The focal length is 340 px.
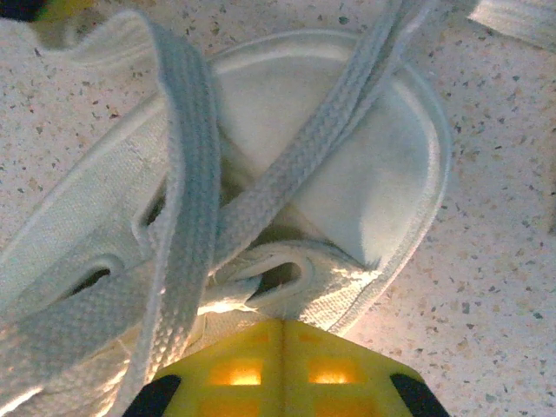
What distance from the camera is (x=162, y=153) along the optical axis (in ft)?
0.288

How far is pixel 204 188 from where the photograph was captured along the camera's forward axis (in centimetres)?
7.5

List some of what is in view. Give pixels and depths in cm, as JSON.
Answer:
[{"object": "shoe", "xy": [365, 174], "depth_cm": 8.3}]

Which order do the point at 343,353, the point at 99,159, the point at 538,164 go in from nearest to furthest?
1. the point at 343,353
2. the point at 99,159
3. the point at 538,164

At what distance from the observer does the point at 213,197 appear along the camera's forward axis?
7.5cm

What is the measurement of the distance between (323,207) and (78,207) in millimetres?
67

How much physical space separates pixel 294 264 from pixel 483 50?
0.110 m

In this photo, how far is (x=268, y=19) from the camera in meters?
0.128

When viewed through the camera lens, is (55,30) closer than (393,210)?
No

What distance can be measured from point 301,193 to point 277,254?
0.016 meters

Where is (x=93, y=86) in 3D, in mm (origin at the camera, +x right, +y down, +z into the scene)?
(-75, -50, 135)

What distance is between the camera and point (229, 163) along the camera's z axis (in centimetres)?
8.2

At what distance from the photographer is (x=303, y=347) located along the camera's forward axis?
0.074m

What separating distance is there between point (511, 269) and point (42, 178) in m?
0.194

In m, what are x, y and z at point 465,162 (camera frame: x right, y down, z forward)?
(0.071, -0.019, 0.129)

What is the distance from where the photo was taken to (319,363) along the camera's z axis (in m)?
0.071

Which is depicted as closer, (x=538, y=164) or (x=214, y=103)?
(x=214, y=103)

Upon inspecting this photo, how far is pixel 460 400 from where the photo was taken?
0.458 ft
